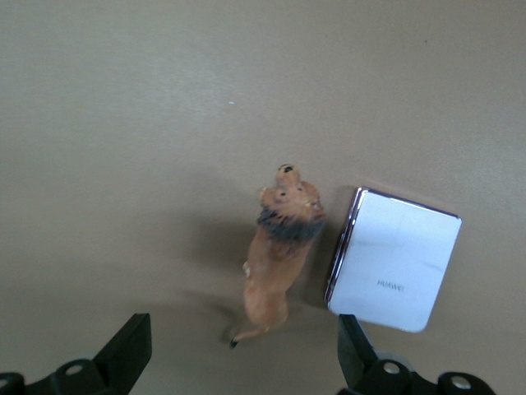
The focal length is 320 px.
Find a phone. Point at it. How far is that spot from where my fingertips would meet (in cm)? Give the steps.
Where the fingertips would meet: at (245, 321), depth ~ 16.4 cm
Phone: at (397, 240), depth ~ 20.7 cm
Ahead = object depth - fingertip depth = 20.7 - 16.4 = 4.3 cm
Right of the fingertips ~ 9.6 cm
Down from the fingertips ~ -3.6 cm
Total distance = sqrt(ahead**2 + right**2 + down**2) = sqrt(4.3**2 + 9.6**2 + (-3.6)**2) = 11.1 cm
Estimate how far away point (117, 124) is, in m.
0.206
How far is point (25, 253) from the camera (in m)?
0.212
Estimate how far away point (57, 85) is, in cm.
20.1
